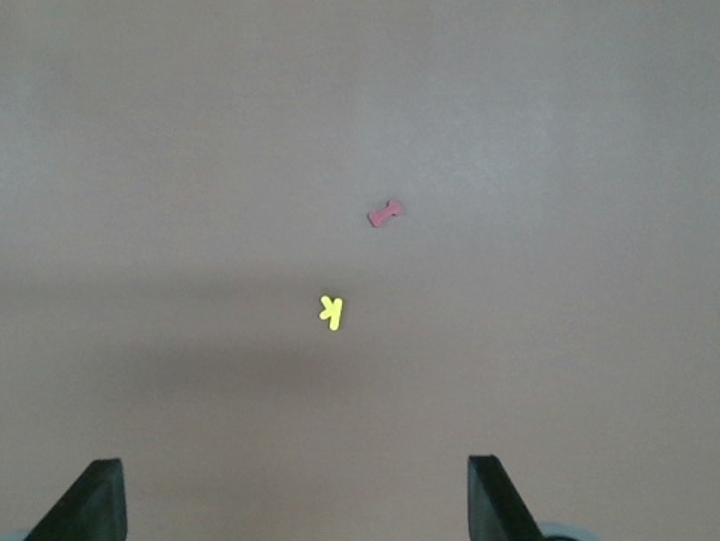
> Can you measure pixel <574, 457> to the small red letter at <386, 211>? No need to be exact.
around 33cm
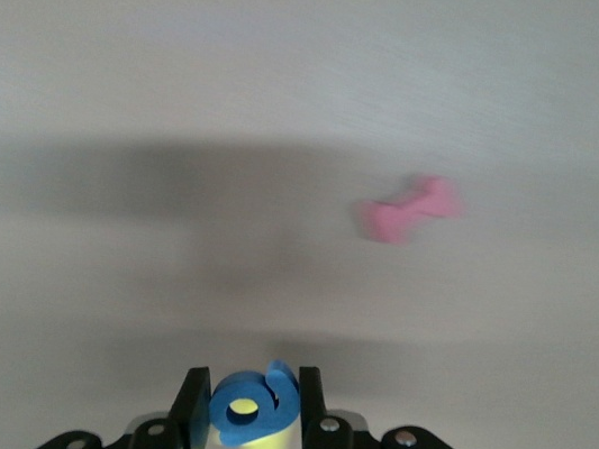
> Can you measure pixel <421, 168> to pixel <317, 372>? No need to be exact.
around 8cm
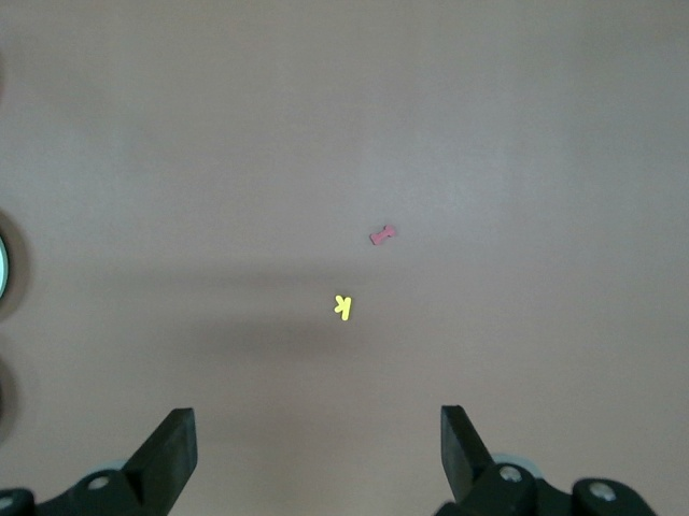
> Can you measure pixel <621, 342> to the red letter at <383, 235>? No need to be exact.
around 36cm
